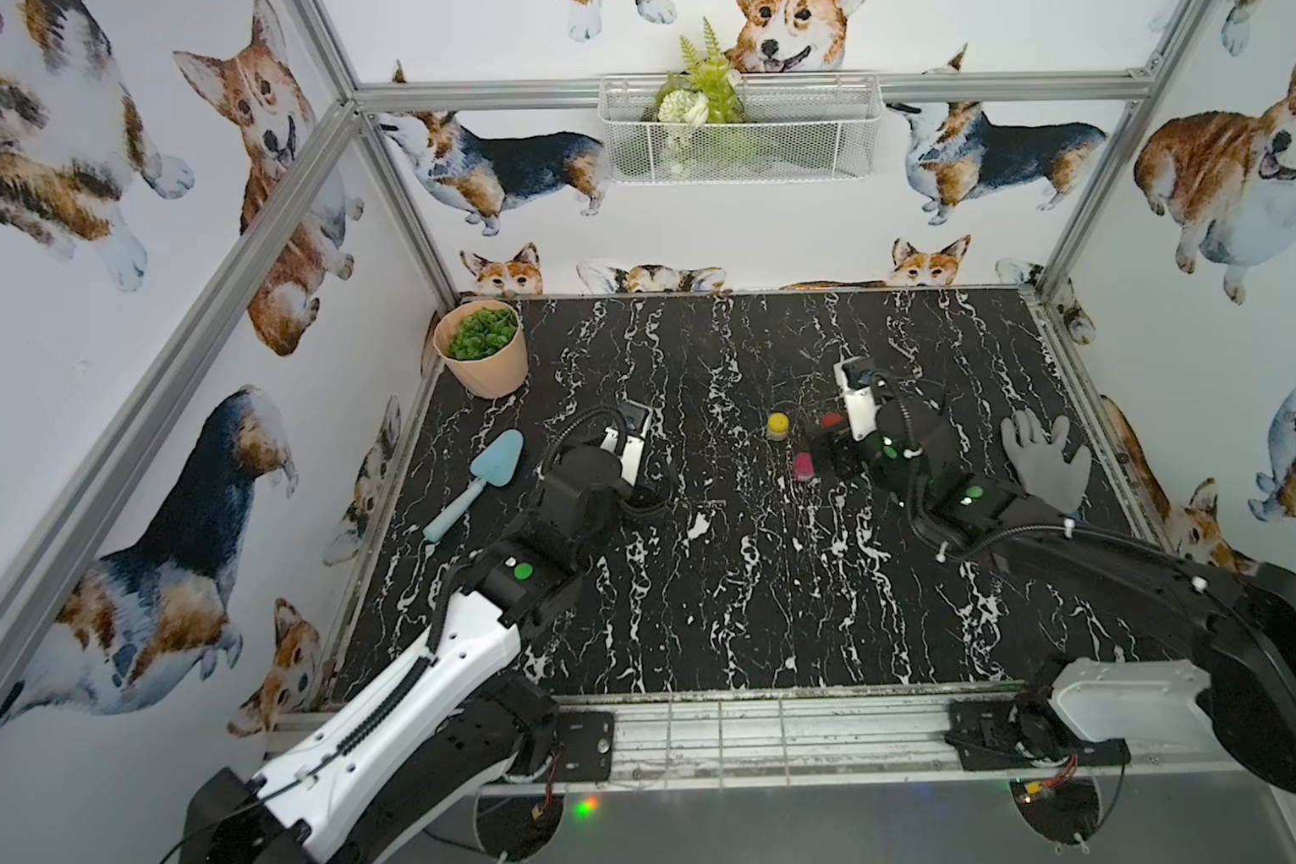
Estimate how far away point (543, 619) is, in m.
0.549
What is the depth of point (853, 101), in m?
0.938
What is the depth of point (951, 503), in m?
0.623
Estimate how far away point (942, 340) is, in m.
1.165
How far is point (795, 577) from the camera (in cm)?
88.4
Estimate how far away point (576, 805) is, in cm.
77.0
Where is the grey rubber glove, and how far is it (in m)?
(1055, 479), 0.966 m
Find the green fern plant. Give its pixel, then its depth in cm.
(711, 90), 84.1 cm
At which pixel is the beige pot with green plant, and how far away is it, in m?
(481, 343), 1.015 m
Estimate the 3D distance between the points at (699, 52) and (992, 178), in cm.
57.9
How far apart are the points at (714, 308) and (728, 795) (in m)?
0.772
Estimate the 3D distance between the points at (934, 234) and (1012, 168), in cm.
17.2
